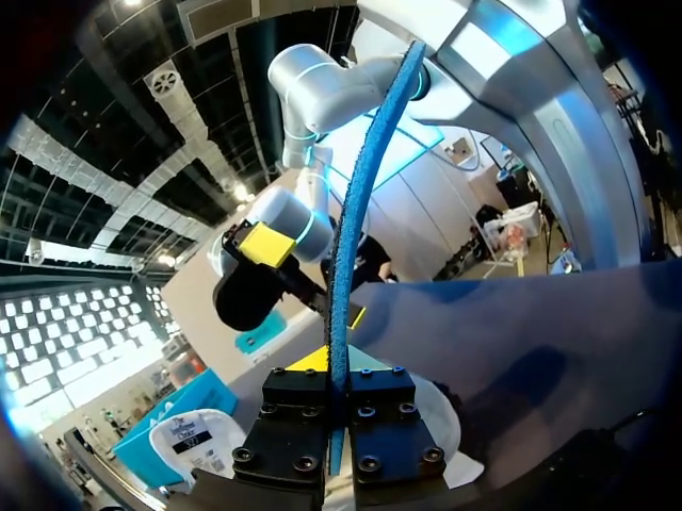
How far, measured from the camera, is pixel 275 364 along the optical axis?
0.71m

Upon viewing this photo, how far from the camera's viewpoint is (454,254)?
239.4cm

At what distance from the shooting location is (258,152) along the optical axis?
17.609 feet

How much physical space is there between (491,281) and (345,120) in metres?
0.37

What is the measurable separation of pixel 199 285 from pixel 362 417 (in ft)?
8.61

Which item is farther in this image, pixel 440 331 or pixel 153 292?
pixel 153 292

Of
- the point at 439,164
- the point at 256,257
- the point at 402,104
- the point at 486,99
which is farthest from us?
the point at 439,164

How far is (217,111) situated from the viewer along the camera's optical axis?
3.46m

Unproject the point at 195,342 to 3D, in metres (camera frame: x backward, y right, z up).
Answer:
(-2.160, -1.711, -0.969)

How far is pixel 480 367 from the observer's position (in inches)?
7.51

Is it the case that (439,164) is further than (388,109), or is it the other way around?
(439,164)

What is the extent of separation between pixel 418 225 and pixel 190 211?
230.12 inches

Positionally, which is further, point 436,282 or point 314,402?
point 436,282

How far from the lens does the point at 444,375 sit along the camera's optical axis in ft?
0.73

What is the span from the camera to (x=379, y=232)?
2.27 metres

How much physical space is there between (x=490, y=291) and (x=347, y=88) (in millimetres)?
399

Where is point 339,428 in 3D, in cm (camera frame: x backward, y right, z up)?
(-7.6, 0.0, -7.1)

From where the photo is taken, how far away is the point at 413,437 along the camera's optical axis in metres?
0.05

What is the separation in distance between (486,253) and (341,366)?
2442mm

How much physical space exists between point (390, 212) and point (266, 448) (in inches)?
94.55

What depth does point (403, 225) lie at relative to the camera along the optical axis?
2331 millimetres

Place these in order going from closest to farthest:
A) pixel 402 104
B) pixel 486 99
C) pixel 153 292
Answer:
pixel 402 104 < pixel 486 99 < pixel 153 292

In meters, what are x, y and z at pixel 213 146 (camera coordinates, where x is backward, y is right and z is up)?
(-4.066, -2.860, 2.609)
